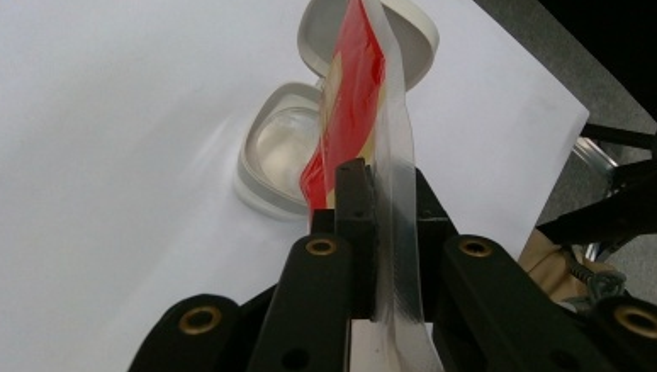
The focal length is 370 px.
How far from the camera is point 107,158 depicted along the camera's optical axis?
0.955ft

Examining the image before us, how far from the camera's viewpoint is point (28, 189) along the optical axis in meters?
0.273

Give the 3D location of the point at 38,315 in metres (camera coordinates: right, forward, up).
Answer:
(-0.203, 0.262, -0.090)

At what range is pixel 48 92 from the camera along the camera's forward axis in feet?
0.944

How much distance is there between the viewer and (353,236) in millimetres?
83

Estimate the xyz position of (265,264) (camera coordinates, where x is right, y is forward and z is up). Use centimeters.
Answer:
(-5.2, 31.1, -6.6)

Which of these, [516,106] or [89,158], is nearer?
[89,158]

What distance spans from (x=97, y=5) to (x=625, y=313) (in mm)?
387

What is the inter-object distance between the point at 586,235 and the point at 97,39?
631 mm

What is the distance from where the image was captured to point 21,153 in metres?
0.276

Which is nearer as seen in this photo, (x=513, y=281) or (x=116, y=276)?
(x=513, y=281)

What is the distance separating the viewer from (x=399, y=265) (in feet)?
0.261

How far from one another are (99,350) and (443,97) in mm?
378

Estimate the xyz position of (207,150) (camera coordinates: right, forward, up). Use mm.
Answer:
(-102, 313, 30)

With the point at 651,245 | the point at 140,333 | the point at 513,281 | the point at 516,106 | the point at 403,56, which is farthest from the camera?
the point at 651,245

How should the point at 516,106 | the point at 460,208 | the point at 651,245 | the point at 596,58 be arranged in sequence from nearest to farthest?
the point at 460,208 < the point at 516,106 < the point at 596,58 < the point at 651,245

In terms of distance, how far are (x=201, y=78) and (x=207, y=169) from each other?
0.080m

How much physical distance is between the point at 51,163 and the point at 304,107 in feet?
0.646

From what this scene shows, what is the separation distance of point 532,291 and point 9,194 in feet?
1.105

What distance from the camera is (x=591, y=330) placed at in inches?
2.36

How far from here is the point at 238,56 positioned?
33.5cm

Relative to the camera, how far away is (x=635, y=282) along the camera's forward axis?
1258 mm

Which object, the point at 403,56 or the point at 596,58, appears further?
the point at 596,58
